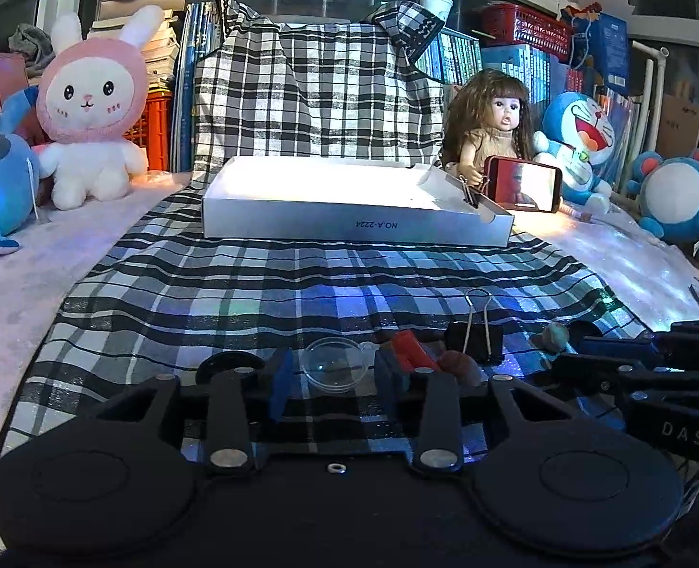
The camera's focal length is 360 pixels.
more distant of the point at [448, 430] / the point at [503, 299]: The point at [503, 299].
the point at [480, 360] distance from lens: 7in.
the point at [291, 4] camera range: 26in.
camera-nearest of the point at [586, 375] and the point at [486, 254]: The point at [586, 375].
